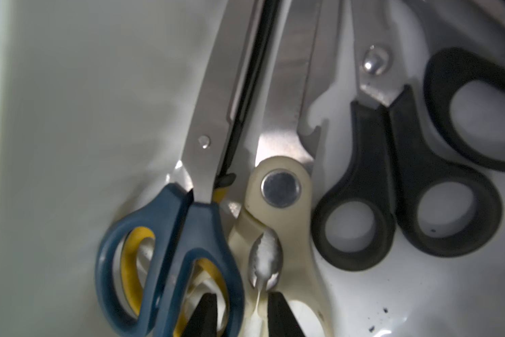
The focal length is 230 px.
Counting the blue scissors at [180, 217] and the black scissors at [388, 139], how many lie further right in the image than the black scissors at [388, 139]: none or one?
None

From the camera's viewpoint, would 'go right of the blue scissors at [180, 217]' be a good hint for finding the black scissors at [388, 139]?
Yes

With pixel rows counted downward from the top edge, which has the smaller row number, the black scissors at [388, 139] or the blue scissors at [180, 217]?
The black scissors

